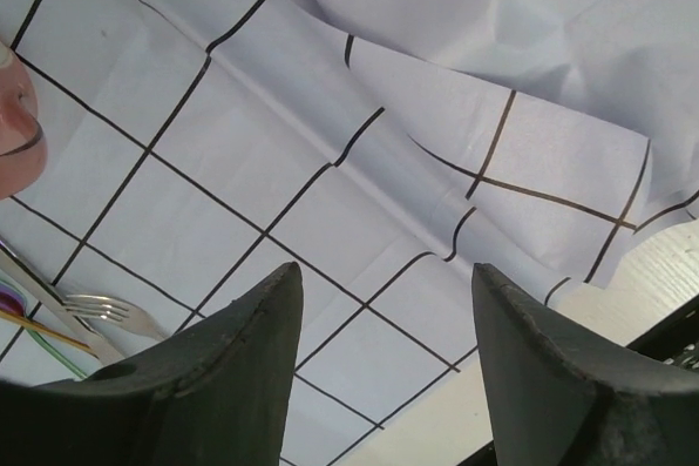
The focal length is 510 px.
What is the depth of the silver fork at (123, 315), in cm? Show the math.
Physical size: about 6.2 cm
Edges: (65, 298), (157, 325)
Size in pixels = sqrt((157 - 65)^2 + (325 - 298)^2) = 96 px
Depth = focal length * physical size / size in pixels = 510 * 6.2 / 96 = 32.9 cm
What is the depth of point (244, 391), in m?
0.088
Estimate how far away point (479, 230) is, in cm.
31.6
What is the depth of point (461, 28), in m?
0.229
